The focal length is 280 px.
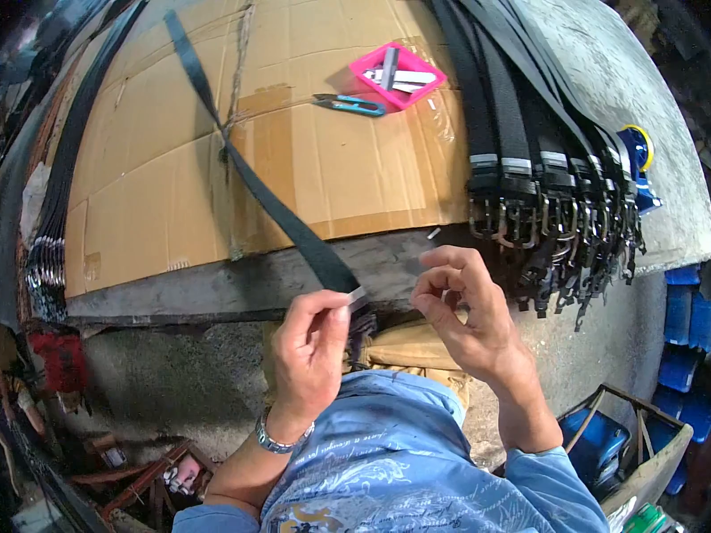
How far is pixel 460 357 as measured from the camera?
0.205 metres

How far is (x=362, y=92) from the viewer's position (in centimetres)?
31.8

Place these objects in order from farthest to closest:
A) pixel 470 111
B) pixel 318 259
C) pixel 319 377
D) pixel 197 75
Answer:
pixel 197 75
pixel 470 111
pixel 318 259
pixel 319 377

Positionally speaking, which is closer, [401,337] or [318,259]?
[318,259]

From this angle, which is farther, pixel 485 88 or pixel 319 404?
pixel 485 88

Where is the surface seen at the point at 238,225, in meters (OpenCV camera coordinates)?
(-0.151, -0.054, 0.330)

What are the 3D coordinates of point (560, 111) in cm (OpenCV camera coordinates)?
(27.3, -21.0, 24.3)

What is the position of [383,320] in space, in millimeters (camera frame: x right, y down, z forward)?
(52, 101, 501)

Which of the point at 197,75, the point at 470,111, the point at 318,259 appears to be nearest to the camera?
the point at 318,259

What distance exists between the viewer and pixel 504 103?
27.5 centimetres

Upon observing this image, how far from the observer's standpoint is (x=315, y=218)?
0.319 m

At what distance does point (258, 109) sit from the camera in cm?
33.0

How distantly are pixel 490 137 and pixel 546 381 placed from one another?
4.253 feet

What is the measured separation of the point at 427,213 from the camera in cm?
31.2

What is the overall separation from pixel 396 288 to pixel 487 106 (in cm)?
27.3

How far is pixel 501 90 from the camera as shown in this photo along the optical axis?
27.6cm

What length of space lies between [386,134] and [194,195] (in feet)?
0.917

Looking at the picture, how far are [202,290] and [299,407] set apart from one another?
22.1 centimetres

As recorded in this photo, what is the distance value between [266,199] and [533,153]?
1.059ft

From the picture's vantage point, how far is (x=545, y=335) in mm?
1026

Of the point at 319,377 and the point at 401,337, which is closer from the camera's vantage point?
the point at 319,377

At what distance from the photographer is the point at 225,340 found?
1.134 m

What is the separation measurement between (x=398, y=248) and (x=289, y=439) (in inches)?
9.89
